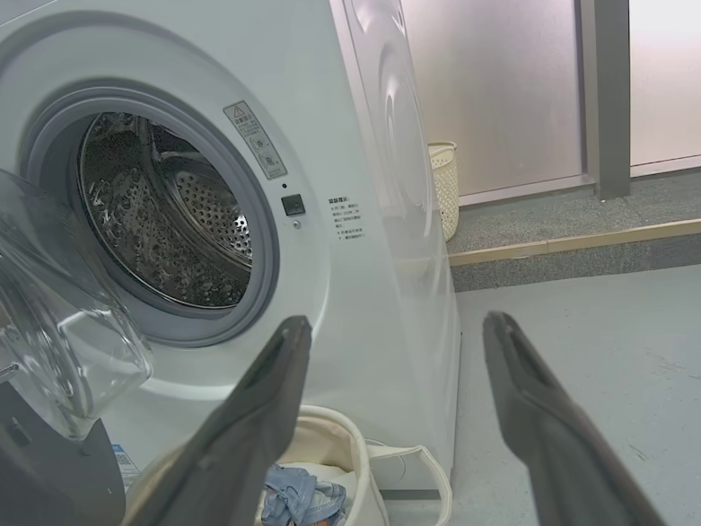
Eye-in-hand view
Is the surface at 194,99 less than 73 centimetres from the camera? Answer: Yes
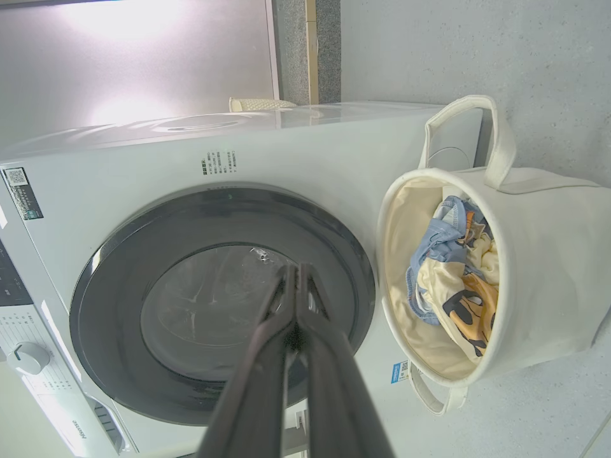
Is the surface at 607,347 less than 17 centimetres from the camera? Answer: No
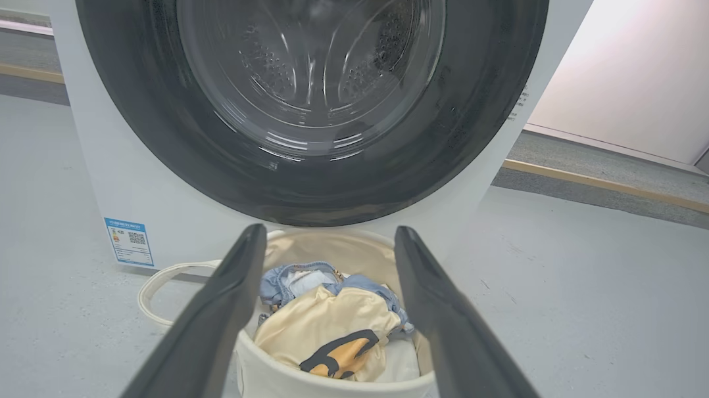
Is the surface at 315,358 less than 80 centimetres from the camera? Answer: Yes
